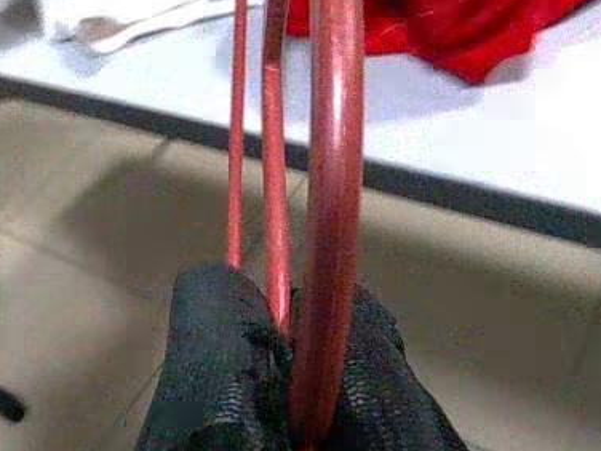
Prompt: What's farther from the viewpoint: pixel (x=589, y=346) or pixel (x=282, y=394)?
Response: Pixel (x=589, y=346).

Prompt: What's the camera's distance to pixel (x=179, y=5) (centimeters)?
Response: 32.2 centimetres.

Prompt: Which is closer to where the photo was taken from, pixel (x=571, y=415) or pixel (x=226, y=375)?
Response: Pixel (x=226, y=375).

Prompt: Estimate depth: pixel (x=3, y=408). Measure in centimeters.
Response: 98.1 centimetres.

Prompt: In this photo, does pixel (x=55, y=31) lie less than 10 centimetres from the point the shot was taken from? True or false?
Response: False.

Prompt: Find the real distance, not the image one, between pixel (x=589, y=346) and pixel (x=55, y=31). Measure in centimeters.
Response: 85.0 centimetres.

